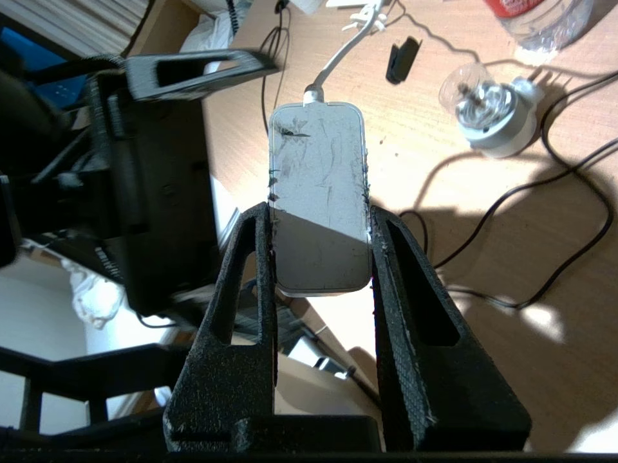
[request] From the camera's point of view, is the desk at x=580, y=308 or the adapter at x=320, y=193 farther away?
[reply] the desk
